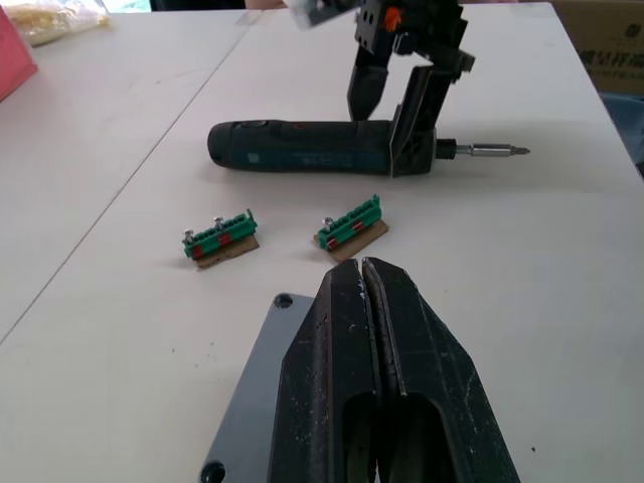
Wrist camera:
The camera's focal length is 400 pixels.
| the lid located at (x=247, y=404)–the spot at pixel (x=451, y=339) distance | 99 millimeters. |
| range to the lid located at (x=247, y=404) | 141 millimeters. |
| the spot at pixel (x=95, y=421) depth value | 199 millimeters. |
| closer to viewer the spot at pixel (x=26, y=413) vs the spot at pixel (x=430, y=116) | The spot at pixel (x=26, y=413). |
